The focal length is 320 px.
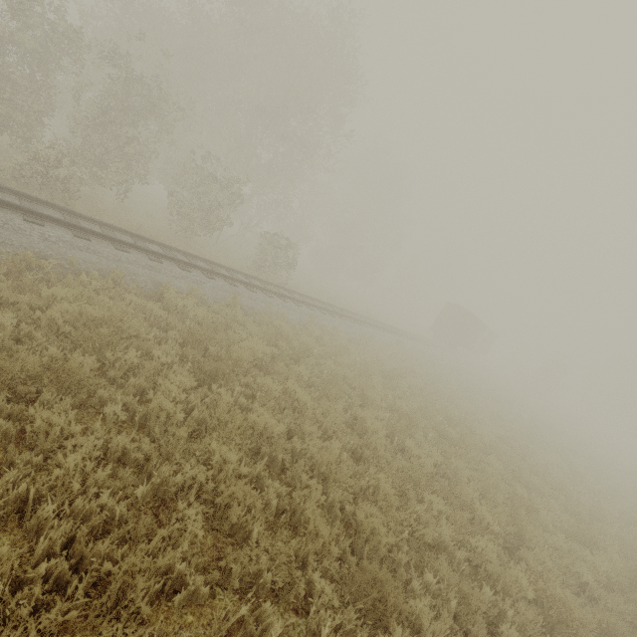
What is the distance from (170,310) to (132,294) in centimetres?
104

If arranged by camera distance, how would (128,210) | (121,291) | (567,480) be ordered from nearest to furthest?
1. (121,291)
2. (567,480)
3. (128,210)

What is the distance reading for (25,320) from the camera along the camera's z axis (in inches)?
204

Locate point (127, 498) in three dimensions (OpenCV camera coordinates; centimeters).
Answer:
(-218, 206, 365)

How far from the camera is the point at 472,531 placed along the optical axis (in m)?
6.17

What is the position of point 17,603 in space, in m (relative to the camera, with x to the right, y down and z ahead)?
(-2.19, 2.08, 2.32)

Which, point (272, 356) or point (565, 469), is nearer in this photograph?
point (272, 356)

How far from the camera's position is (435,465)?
8.66 m

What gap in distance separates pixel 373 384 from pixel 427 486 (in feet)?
15.4

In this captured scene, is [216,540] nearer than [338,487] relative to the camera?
Yes

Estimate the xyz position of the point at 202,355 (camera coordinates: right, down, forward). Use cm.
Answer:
(-276, 89, 759)

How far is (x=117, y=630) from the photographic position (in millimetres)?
2627

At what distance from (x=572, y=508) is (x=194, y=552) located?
1152 cm

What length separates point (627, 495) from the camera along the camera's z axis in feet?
50.0

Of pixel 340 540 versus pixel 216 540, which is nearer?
pixel 216 540

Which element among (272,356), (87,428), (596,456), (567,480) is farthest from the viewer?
(596,456)

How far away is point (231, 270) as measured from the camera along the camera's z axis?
1430 cm

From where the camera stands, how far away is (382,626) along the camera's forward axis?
3717mm

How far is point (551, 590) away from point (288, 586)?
4670 mm

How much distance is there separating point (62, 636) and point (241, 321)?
8.26m

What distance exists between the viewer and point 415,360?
18891 millimetres

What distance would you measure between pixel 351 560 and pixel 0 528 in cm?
356
